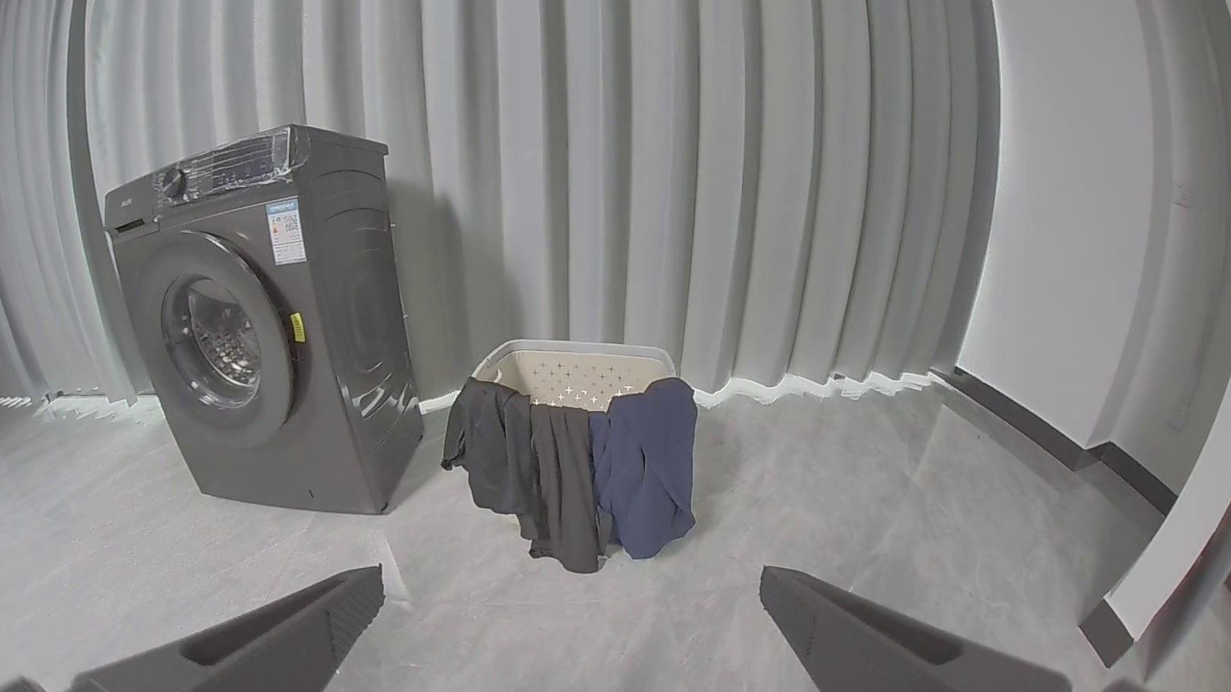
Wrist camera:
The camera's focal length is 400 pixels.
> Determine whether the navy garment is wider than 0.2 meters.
no
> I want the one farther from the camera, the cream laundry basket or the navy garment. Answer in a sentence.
In terms of distance to the camera, between the cream laundry basket and the navy garment the larger belongs to the cream laundry basket.
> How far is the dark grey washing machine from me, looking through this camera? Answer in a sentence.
From where the picture was taken, the dark grey washing machine is about 0.627 meters away.
